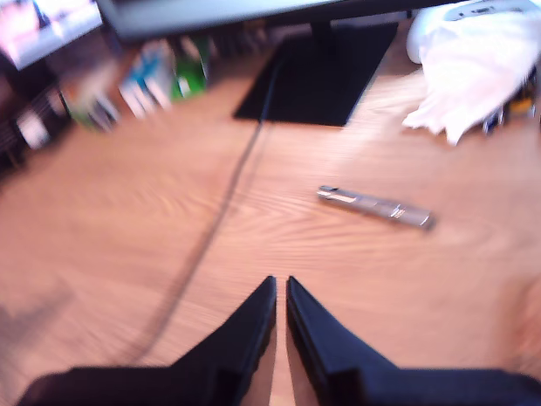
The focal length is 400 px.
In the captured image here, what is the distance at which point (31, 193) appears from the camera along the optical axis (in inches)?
29.20

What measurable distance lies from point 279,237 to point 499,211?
19.8 cm

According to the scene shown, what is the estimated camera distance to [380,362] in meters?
0.080

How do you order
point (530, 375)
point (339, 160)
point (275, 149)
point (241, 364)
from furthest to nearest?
point (275, 149) → point (339, 160) → point (530, 375) → point (241, 364)

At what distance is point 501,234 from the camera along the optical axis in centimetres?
30.9

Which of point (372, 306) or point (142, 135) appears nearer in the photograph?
point (372, 306)

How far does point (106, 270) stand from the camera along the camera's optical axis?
0.503 m

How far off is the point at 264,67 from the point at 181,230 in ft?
0.991

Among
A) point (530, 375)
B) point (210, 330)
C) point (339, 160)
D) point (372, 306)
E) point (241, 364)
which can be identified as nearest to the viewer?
point (241, 364)

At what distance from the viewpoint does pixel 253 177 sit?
487 mm

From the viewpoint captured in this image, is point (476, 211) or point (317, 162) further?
point (317, 162)

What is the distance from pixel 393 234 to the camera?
0.351m

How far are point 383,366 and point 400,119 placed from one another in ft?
1.301

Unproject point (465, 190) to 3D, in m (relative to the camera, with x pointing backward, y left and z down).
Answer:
(-0.345, -0.169, -0.011)

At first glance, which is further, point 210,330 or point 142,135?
point 142,135

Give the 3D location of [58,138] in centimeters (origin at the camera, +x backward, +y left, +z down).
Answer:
(-85.1, 44.8, -13.7)

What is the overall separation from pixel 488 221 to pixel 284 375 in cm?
20.5

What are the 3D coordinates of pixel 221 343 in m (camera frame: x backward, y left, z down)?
(-0.088, 0.011, 0.031)

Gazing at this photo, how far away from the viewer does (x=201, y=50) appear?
0.685m

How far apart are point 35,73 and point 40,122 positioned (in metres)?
0.137

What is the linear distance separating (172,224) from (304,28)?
0.366 m

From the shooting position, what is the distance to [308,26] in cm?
61.2

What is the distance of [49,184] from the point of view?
0.731 metres
